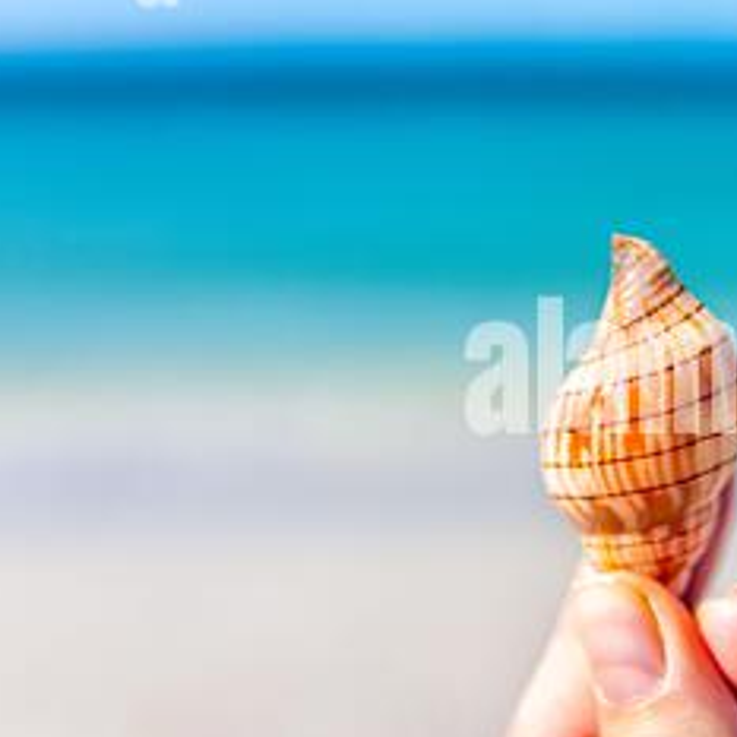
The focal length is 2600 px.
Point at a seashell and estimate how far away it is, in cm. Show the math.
Pixel: (646, 425)
Edges: (640, 574), (656, 251)
Apparent size = sqrt((656 - 640)**2 + (574 - 251)**2) = 323 px
Actual size ~ 4.1 cm
Distance = focal length * actual size / apparent size = 2600 * 4.1 / 323 = 33.0 cm
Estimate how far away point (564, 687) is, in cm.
35.5
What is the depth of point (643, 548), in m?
0.34
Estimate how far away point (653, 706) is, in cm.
32.5
